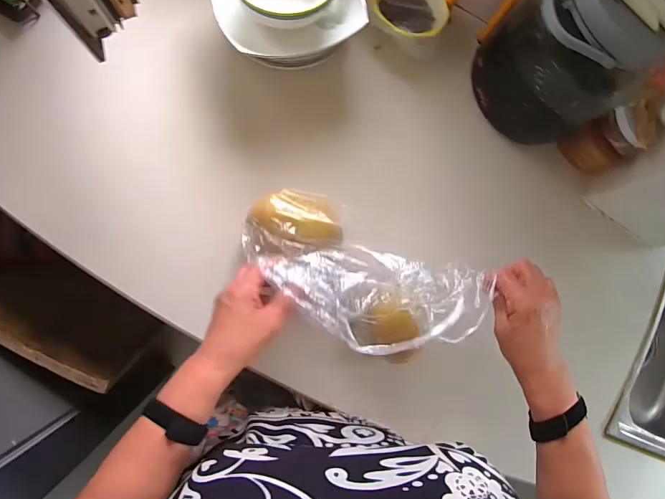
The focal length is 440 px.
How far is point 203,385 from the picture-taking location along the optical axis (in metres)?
0.389

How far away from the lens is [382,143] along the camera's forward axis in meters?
0.569

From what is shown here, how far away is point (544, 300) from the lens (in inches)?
16.90

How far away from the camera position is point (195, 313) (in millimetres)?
535

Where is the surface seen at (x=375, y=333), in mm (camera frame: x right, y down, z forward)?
(51, 97, 506)

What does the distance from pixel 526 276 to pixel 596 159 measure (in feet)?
0.790

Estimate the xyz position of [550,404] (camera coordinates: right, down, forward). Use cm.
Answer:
(22.6, 16.2, 39.2)

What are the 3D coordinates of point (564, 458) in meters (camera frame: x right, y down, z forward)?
(0.246, 0.220, 0.374)

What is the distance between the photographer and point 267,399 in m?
0.715

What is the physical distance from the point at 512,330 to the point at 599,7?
1.062 feet

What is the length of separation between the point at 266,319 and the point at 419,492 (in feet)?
0.719

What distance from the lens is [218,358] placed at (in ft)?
1.313

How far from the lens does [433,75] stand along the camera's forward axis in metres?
0.568

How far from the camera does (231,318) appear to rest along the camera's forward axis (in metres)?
0.410

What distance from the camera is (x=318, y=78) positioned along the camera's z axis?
558 millimetres
